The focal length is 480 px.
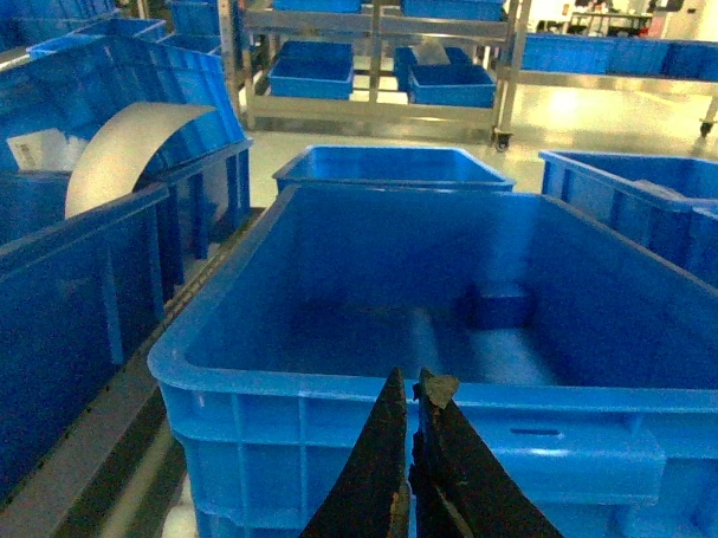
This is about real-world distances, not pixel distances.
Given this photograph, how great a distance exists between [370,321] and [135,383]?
268 millimetres

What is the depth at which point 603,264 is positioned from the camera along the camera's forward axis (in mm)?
416

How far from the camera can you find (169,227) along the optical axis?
24.19 inches

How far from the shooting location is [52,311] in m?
0.370

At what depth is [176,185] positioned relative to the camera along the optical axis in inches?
24.20

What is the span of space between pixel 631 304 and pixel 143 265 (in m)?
0.476

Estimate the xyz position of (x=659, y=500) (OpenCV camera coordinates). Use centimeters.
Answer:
(13.4, 10.3, 20.4)

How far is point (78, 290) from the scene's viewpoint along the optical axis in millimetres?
403

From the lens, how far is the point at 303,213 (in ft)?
1.880

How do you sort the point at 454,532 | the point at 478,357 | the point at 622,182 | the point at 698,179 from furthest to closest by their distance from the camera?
the point at 698,179, the point at 622,182, the point at 478,357, the point at 454,532

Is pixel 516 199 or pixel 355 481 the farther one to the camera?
pixel 516 199

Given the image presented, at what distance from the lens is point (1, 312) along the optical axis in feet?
1.032

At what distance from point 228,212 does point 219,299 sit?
0.667m

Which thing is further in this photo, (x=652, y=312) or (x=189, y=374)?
(x=652, y=312)

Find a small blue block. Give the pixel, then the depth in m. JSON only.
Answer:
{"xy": [498, 305], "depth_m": 0.557}

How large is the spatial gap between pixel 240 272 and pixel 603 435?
22.0cm

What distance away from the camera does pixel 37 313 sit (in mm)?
352

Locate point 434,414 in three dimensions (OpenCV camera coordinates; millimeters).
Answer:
(14, 27, 86)
